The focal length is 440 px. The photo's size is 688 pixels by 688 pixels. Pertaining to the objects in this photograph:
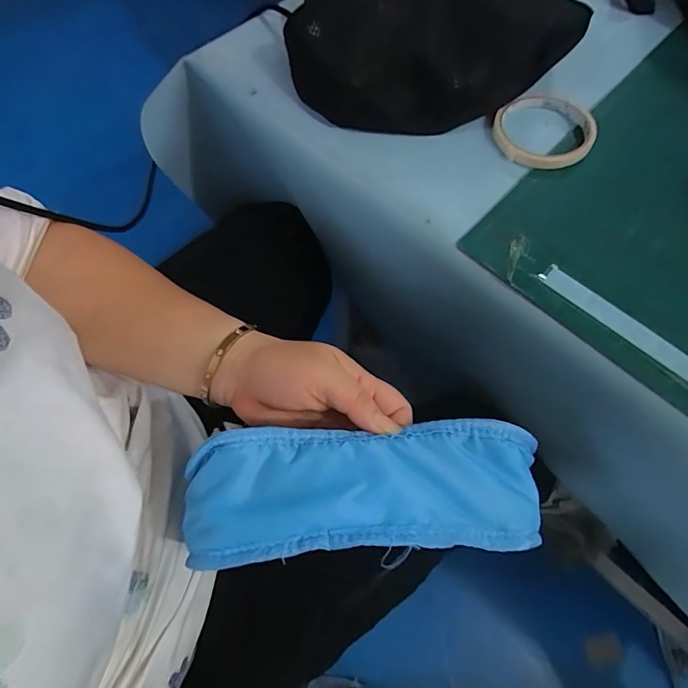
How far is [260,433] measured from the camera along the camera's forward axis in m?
0.26

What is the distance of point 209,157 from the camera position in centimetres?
54.7

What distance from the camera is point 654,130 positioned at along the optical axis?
0.40m

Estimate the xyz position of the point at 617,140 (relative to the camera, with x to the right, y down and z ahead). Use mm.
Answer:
(248, -185, 395)

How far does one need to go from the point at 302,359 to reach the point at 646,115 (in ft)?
1.34

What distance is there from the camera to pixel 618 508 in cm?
46.8

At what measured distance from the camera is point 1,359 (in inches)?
7.95

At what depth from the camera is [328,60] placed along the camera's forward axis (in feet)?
1.22

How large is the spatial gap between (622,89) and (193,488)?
0.53 m

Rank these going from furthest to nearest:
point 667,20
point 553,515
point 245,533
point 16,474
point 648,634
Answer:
point 648,634, point 553,515, point 667,20, point 245,533, point 16,474

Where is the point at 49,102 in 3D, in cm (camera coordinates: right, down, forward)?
(-120.7, -99.0, 178.4)

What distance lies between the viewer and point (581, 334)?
32.3 cm

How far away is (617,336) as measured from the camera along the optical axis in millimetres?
321

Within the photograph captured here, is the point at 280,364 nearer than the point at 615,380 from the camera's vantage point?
Yes

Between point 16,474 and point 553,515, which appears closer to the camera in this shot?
point 16,474

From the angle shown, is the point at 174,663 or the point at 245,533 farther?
the point at 174,663

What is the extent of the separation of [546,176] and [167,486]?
402mm

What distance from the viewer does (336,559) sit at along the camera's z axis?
44.8cm

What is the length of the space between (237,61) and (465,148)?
241mm

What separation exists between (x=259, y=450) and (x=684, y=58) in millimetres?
568

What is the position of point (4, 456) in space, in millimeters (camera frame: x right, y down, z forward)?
(-150, 50, 192)

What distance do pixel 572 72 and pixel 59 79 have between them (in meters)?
2.07

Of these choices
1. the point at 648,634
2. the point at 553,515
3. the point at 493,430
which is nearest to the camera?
the point at 493,430
